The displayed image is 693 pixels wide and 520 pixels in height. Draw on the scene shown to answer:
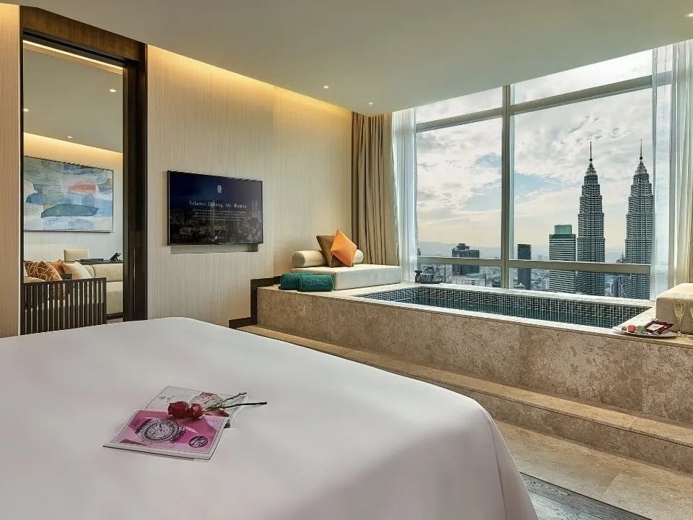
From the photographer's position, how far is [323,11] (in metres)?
3.31

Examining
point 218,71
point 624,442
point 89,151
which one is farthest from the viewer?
point 218,71

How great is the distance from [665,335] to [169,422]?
255 centimetres

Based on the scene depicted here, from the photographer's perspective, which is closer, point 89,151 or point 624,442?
point 624,442

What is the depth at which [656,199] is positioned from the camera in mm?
4059

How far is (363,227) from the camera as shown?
6449mm

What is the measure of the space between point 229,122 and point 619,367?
13.8 feet

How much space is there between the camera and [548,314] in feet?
13.3

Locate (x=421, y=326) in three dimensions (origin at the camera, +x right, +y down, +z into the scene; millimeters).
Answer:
(573, 511, 3462)

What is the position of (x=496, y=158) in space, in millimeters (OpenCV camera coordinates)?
(1805, -1221, 5417)

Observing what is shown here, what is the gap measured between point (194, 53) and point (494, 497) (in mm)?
4261

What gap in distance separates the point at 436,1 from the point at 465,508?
10.5 ft

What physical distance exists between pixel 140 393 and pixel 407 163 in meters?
5.28

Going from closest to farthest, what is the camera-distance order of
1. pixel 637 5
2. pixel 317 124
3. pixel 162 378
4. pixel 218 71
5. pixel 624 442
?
pixel 162 378 < pixel 624 442 < pixel 637 5 < pixel 218 71 < pixel 317 124

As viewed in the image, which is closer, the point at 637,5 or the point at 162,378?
the point at 162,378

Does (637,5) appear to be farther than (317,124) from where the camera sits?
No

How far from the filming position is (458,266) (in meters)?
5.78

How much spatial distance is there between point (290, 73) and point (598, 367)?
3804 millimetres

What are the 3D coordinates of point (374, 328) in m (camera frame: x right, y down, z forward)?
(0.24, 0.57, 3.82)

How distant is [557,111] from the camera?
4.92 metres

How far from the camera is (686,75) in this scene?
3886 millimetres

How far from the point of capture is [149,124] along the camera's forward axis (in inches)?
166

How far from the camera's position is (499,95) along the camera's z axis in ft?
17.5
